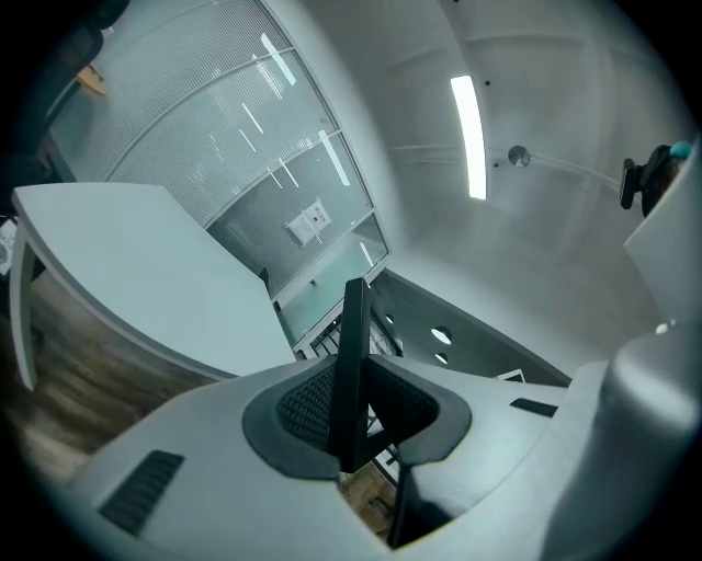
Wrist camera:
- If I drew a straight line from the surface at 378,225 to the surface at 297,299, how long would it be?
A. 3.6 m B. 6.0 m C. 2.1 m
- C
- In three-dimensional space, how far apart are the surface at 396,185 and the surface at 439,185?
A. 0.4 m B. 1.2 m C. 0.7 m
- C
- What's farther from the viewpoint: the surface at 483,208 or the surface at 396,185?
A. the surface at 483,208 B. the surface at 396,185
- B
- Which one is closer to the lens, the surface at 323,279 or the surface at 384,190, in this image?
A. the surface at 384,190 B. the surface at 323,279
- A
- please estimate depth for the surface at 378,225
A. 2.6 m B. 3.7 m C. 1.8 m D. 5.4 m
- A
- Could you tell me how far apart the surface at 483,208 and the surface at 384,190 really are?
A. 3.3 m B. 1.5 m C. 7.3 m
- B
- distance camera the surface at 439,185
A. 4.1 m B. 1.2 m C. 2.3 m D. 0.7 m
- C
